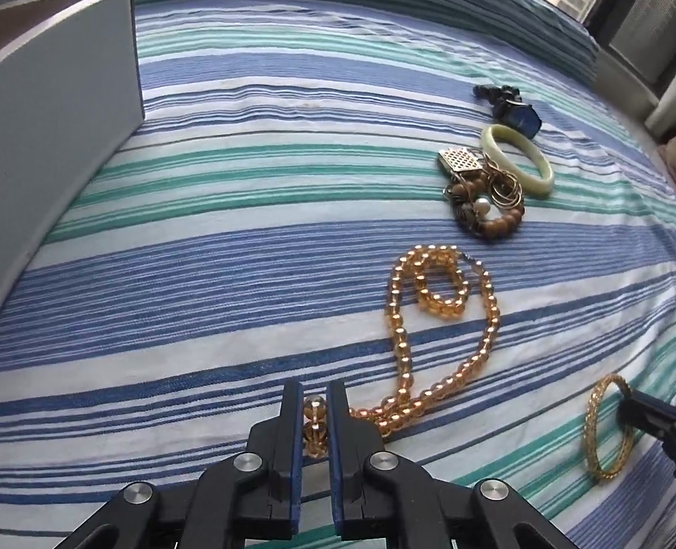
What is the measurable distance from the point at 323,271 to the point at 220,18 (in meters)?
0.336

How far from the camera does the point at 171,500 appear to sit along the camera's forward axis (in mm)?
58

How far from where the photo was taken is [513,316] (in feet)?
0.622

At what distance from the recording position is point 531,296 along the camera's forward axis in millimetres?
202

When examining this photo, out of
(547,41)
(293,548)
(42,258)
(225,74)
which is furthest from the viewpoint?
(547,41)

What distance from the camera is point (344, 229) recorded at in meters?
0.188

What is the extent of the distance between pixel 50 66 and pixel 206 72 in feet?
0.529

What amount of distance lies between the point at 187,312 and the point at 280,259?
0.050m

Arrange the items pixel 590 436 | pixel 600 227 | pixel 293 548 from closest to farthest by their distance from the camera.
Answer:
pixel 293 548 < pixel 590 436 < pixel 600 227

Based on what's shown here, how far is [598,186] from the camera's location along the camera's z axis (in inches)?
12.71

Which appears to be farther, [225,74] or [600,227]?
[600,227]

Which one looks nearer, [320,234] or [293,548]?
[293,548]

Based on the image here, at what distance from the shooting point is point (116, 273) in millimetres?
143

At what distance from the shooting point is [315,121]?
9.16 inches

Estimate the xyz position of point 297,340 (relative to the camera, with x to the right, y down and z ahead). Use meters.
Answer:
(-0.017, 0.028, 0.151)

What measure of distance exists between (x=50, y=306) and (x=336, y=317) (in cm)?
13.7

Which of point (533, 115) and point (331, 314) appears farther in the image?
point (533, 115)

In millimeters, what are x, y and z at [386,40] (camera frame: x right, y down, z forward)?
(61, -273, 350)

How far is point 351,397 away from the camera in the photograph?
144 millimetres

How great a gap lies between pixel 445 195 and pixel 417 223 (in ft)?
0.119

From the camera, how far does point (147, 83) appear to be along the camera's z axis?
0.726 ft

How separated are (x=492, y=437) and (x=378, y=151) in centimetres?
18.6

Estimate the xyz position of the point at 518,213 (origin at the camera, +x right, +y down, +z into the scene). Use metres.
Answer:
(0.126, -0.044, 0.226)
